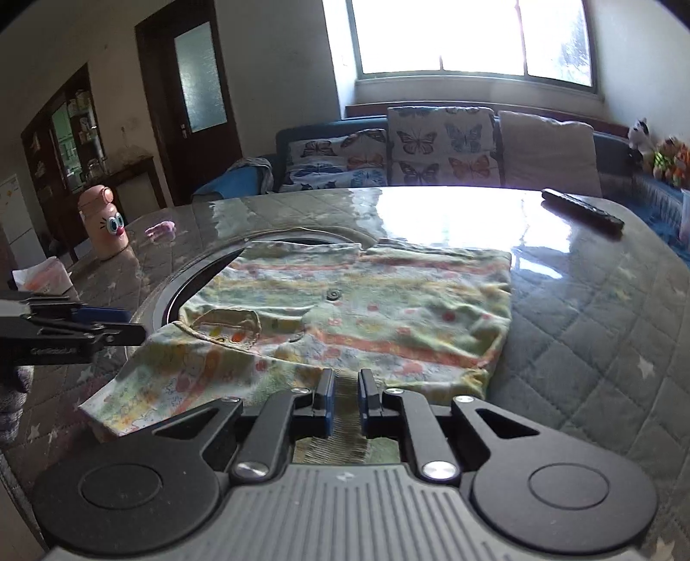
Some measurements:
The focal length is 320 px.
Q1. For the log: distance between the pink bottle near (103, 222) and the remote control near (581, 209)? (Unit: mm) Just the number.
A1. 890

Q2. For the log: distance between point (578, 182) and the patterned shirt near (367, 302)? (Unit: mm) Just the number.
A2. 1737

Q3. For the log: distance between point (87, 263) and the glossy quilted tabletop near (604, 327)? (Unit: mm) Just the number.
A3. 891

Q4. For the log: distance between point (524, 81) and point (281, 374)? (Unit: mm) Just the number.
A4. 2755

